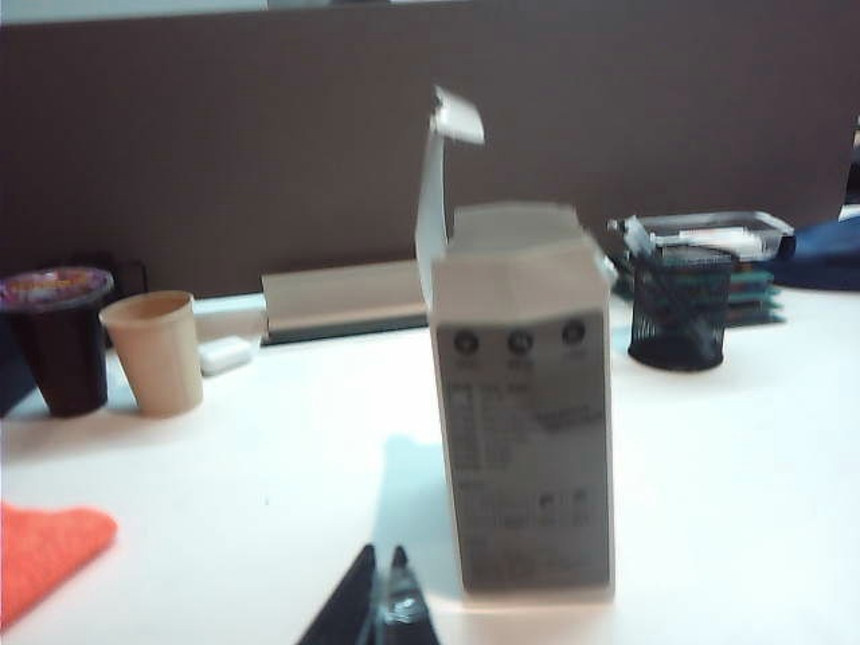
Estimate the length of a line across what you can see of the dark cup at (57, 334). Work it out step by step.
Actual span ≈ 13.0 cm
Edges: (57, 268), (57, 417)
Span in the image = 417 − 268 = 149 px
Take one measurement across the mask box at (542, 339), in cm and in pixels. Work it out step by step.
Actual span ≈ 7.4 cm
Edges: (434, 355), (607, 331)
Span in the image = √((607 − 434)² + (355 − 331)²) = 175 px
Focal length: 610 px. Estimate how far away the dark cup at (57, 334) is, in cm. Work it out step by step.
Depth = focal length × actual span ÷ span in the image = 610 × 13.0 ÷ 149 = 53.2 cm
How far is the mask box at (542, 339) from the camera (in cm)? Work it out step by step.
Depth = focal length × actual span ÷ span in the image = 610 × 7.4 ÷ 175 = 25.8 cm
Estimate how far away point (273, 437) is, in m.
0.482
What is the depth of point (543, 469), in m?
0.281
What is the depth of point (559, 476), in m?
0.282
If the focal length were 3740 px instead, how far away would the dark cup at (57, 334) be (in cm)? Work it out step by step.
Depth = focal length × actual span ÷ span in the image = 3740 × 13.0 ÷ 149 = 326.3 cm
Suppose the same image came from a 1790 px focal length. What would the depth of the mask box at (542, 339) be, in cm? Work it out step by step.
Depth = focal length × actual span ÷ span in the image = 1790 × 7.4 ÷ 175 = 75.7 cm
